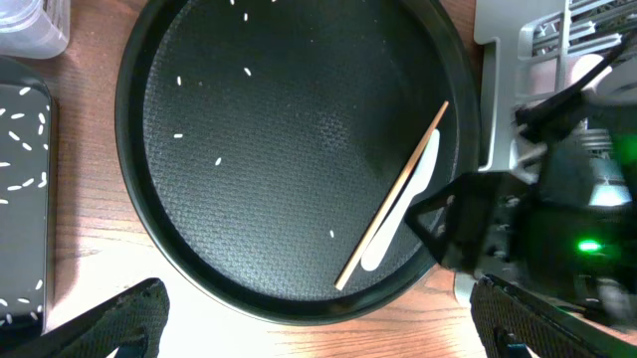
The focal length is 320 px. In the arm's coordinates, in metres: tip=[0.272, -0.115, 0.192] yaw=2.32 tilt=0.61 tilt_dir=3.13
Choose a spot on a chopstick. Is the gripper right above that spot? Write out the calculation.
Chopstick: pixel (412, 162)
Spot straight below the gripper: (217, 211)
Offset right in the picture ≈ 0.203 m
Offset up in the picture ≈ 0.045 m
Picture right, in the arm's axes = (cos(yaw), sin(yaw)) = (cos(2.32), sin(2.32)) = (-0.681, 0.732)
Picture up, in the arm's axes = (-sin(yaw), cos(yaw)) = (-0.732, -0.681)
Move = offset right × picture right + offset up × picture up = 0.203 × (-0.681, 0.732) + 0.045 × (-0.732, -0.681) = (-0.171, 0.118) m
Target = tip + move = (0.272, -0.115) + (-0.171, 0.118) = (0.101, 0.003) m
Distance to move = √((-0.171)² + 0.118²) = 0.208 m
Lined up (within 0.02 m)? 0.208 ≥ 0.02, so no
